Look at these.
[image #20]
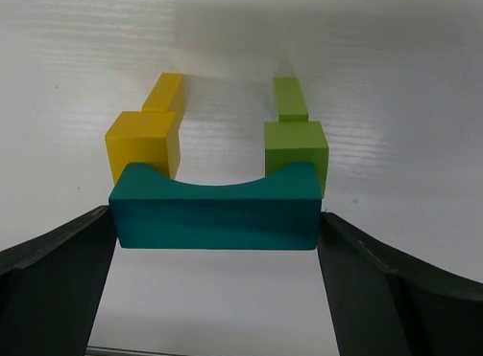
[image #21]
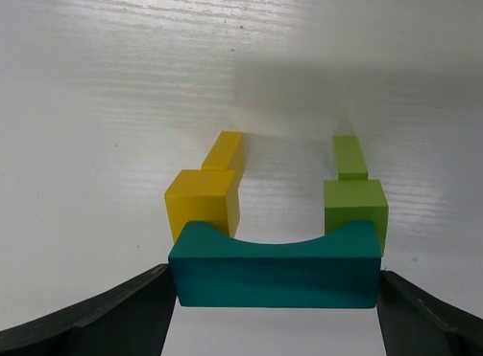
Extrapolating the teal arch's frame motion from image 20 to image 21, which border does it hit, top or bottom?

bottom

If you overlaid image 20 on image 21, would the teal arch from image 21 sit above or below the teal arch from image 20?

below

